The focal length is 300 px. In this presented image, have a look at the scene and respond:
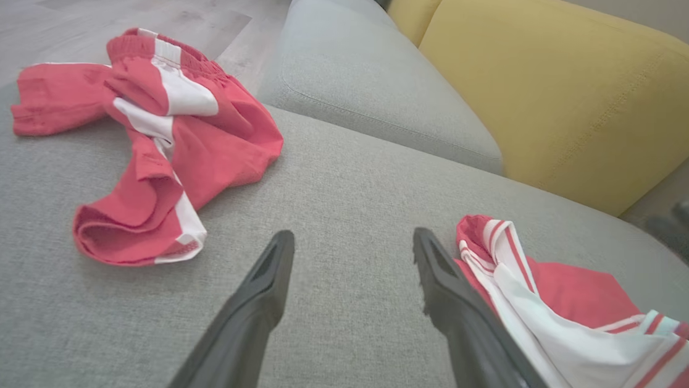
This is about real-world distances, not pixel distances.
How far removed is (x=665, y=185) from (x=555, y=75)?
37.1 cm

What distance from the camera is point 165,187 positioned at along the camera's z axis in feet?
0.598

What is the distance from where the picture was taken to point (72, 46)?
41.39 inches

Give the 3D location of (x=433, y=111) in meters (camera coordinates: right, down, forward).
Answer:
(0.196, -0.181, 0.668)

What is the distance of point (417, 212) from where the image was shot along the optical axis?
0.973ft

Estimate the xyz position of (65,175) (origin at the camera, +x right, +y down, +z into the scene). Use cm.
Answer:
(-19.2, -1.3, 20.5)

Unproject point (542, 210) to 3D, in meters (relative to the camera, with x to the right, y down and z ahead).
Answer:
(0.279, 0.023, 0.413)

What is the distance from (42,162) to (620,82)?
82.8cm

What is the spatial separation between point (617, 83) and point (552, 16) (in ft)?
1.078

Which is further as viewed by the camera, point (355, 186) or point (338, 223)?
point (355, 186)

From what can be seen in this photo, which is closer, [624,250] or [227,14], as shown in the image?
[624,250]

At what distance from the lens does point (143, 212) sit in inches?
6.92

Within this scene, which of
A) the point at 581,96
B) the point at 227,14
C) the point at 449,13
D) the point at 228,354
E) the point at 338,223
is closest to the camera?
the point at 228,354

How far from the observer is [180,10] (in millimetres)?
1716

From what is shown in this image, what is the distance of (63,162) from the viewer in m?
0.213

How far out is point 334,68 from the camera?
642 millimetres

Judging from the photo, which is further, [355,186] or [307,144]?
[307,144]

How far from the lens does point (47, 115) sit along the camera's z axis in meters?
0.224

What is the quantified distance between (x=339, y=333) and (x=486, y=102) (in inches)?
34.89

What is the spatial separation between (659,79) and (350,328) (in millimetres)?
723

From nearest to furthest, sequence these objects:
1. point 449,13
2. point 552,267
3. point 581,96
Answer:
point 552,267, point 581,96, point 449,13

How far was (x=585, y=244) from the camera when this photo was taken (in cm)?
37.2

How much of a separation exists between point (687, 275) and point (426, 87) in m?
0.627
